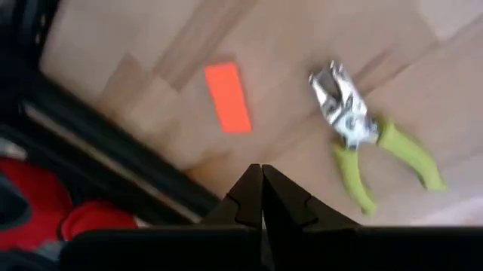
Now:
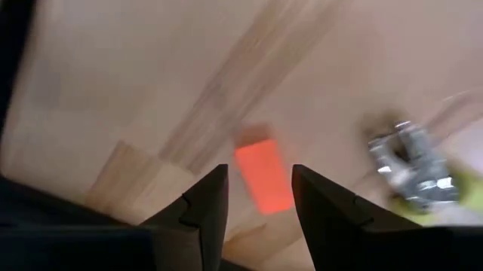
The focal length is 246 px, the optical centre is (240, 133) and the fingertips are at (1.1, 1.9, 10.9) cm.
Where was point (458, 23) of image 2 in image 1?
out of view
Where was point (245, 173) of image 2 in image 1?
[213, 93]
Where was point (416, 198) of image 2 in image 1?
[348, 138]
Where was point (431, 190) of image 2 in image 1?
[359, 131]
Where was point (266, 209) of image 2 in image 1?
[229, 128]
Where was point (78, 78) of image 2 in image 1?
out of view
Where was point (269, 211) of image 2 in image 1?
[231, 130]
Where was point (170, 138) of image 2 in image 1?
[162, 54]
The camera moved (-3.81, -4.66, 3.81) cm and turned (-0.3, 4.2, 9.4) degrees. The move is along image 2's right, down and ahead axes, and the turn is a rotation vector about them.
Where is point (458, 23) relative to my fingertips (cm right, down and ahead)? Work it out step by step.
Same point in image 1: out of view, so can't triangulate
Depth ≈ 9.6 cm
Right of the camera = (x - centre x) × depth / focal length = (458 - 240) × 9.6 / 246 = 8.5 cm
Down from the camera = (y - centre y) × depth / focal length = (23 - 133) × 9.6 / 246 = -4.3 cm
From the fingertips = (right, down, depth) - fingertips = (8.5, -4.3, 9.6) - (1.1, 1.9, 10.9) = (7.4, -6.2, -1.3) cm
Between the fingers? no
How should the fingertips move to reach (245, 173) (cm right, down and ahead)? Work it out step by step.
Same point in image 1: (213, 93)
Lens distortion: small
With the camera's turn undone = (213, 93) rotated by (0.3, -4.2, -9.4) degrees = (188, 98)
Shift in y = 98 - 173 = -75 px
Pixels from centre = 98 - 133 = -35 px
Depth = (focal length × move down - pixels from centre × move ahead) / shift = (246 × (-4.66) - (-35) × 3.81) / (-75) = (-1146.36 - (-133.35)) / (-75) = -1013.01 / (-75) = 13.5 cm
Right of the camera = (x - centre x) × depth / focal length = (245 - 240) × 13.5 / 246 = 0.3 cm
Down from the camera = (y - centre y) × depth / focal length = (173 - 133) × 13.5 / 246 = 2.2 cm
From the fingertips = (right, down, depth) - fingertips = (0.3, 2.2, 13.5) - (1.1, 1.9, 10.9) = (-0.8, 0.3, 2.6) cm
Between the fingers? no
